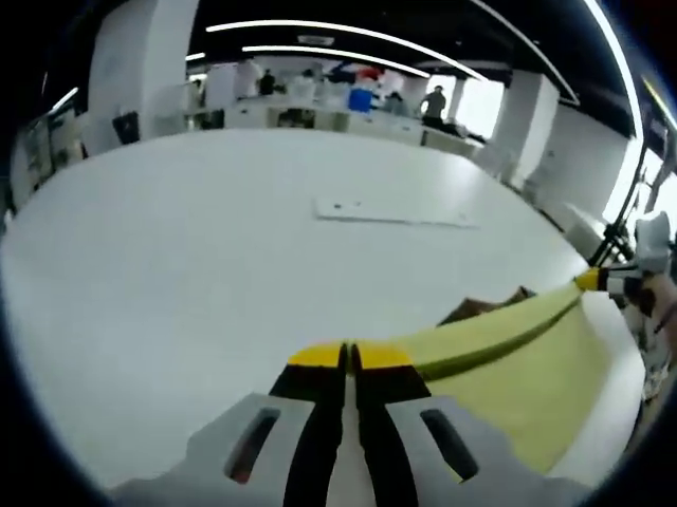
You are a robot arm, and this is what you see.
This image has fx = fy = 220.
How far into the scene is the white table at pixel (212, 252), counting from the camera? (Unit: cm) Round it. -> About 20 cm from the camera.
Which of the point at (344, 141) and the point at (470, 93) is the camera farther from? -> That would be the point at (470, 93).
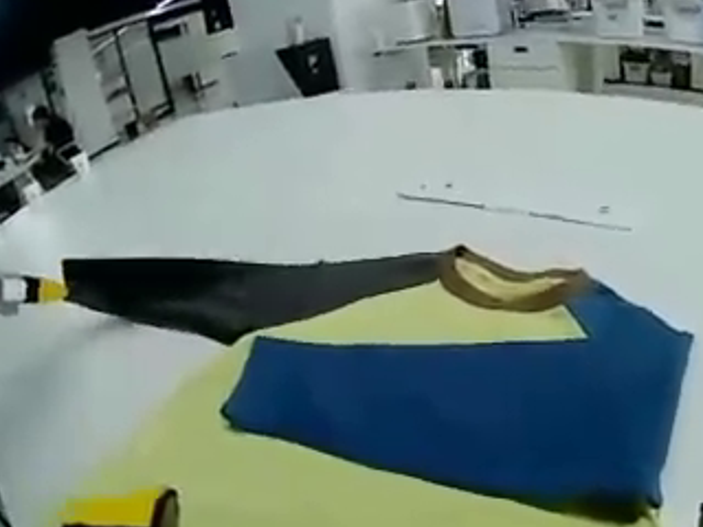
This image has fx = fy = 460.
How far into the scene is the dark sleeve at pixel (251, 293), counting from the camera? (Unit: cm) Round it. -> About 47 cm from the camera.
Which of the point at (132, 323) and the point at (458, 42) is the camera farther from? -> That would be the point at (458, 42).
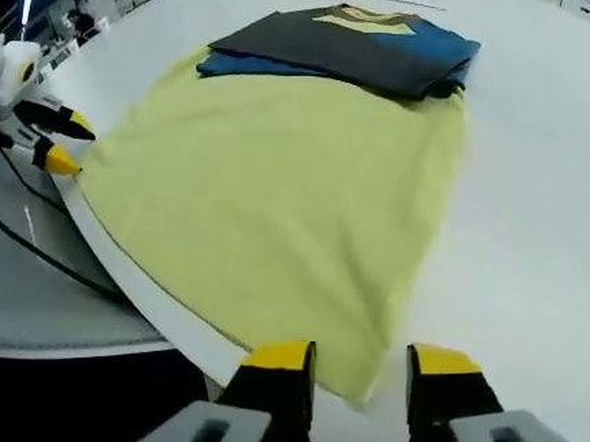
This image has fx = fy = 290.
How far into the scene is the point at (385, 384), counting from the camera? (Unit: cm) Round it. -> About 11 cm from the camera.
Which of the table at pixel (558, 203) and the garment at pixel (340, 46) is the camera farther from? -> That would be the garment.
